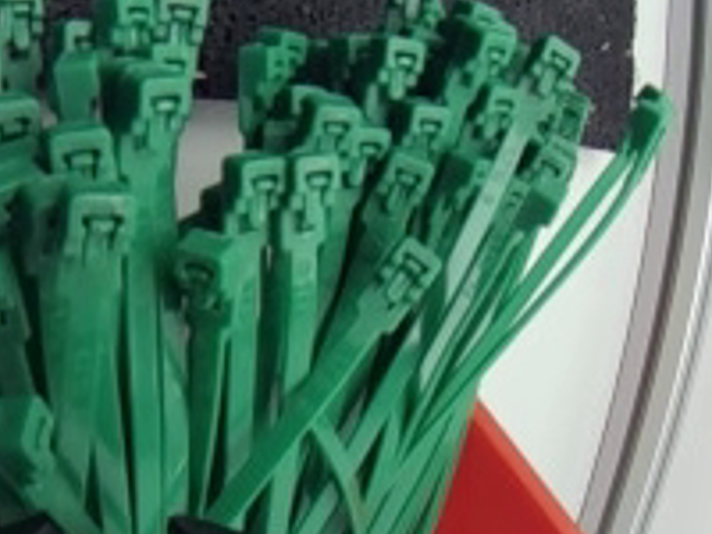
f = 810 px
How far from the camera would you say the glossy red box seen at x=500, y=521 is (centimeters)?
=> 19.6 centimeters from the camera.
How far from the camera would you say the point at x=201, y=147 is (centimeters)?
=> 20.2 centimeters from the camera.
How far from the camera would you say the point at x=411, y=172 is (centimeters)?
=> 13.2 centimeters from the camera.
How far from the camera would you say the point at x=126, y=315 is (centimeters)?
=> 11.0 centimeters from the camera.
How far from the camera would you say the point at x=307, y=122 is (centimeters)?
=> 12.0 centimeters from the camera.
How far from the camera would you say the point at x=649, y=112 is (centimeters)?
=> 15.3 centimeters from the camera.
